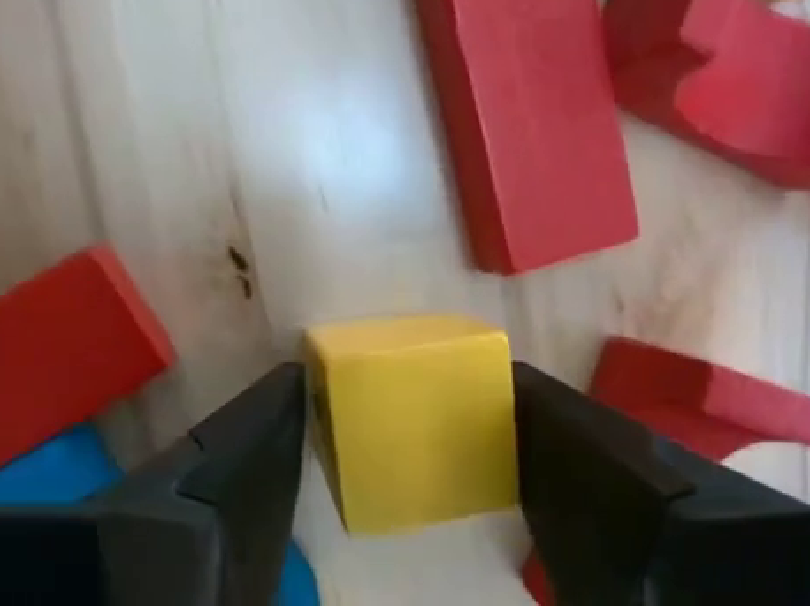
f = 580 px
### If the robot kept only the left half of the image, would the blue block near column 36, row 470 still be visible?
yes

### Once the image is turned upside down by a half-turn rotation, is the flat red oblong block near column 522, row 101 on the left or right of the blue block near column 36, row 470?
left

